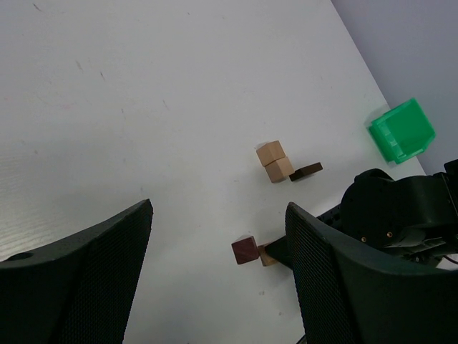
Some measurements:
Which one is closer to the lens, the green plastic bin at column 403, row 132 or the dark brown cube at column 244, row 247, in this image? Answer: The dark brown cube.
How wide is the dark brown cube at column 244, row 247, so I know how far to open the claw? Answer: 3.2 centimetres.
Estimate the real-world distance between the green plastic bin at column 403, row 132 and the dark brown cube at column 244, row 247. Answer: 64.7 centimetres.
